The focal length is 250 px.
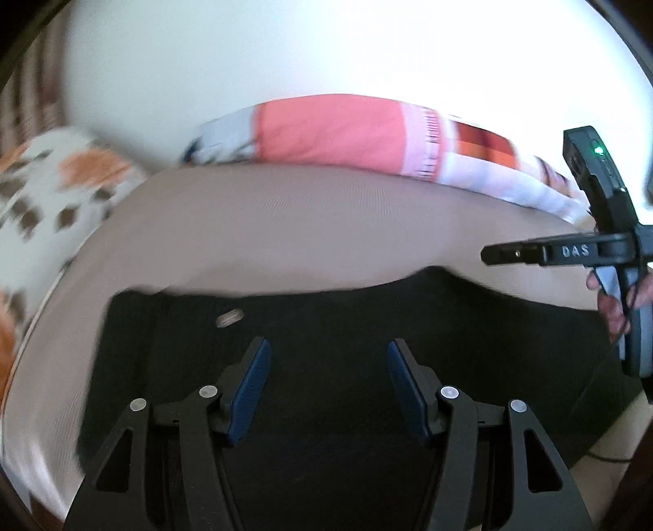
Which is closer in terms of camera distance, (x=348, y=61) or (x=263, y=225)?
(x=263, y=225)

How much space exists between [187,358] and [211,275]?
4.36 inches

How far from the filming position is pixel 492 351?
0.611ft

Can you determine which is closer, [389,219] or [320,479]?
[320,479]

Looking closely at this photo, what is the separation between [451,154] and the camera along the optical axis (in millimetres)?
402

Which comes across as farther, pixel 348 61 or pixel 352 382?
pixel 348 61

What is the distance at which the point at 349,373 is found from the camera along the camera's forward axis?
16.5 centimetres

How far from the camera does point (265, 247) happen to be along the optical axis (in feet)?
0.90

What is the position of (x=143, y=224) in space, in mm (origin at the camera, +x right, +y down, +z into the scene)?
(-274, -77, 294)

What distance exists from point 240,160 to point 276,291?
35.4cm

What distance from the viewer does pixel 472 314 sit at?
0.681 feet

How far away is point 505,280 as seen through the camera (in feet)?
0.89

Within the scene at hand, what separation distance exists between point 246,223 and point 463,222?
0.33 metres

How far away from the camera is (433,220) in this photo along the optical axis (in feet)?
1.16

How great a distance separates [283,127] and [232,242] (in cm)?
27.5

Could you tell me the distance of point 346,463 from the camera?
0.12 m

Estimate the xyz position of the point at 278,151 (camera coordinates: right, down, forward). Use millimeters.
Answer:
(-94, -239, 435)

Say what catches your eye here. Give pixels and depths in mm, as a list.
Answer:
- coral striped pillow (347, 131): 408 mm
- metal rivet (229, 317): 168 mm
